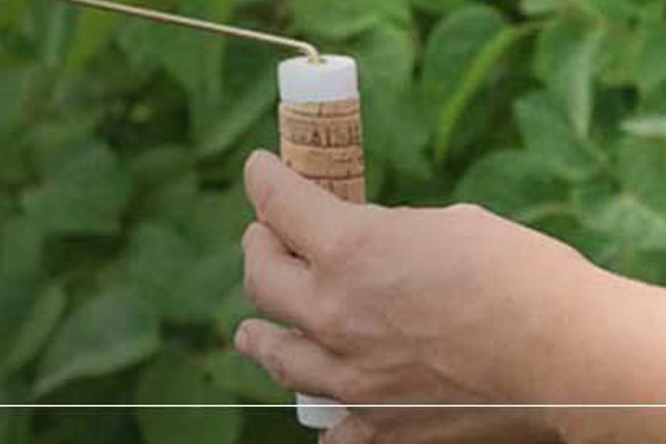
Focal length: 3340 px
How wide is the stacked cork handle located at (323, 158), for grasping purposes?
The estimated width of the stacked cork handle located at (323, 158) is 28 millimeters.

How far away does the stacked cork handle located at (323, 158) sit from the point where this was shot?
The distance between the lens and the stacked cork handle located at (323, 158) is 1169 millimeters.

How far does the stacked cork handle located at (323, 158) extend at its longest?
The span of the stacked cork handle located at (323, 158) along its longest direction is 130 millimeters.

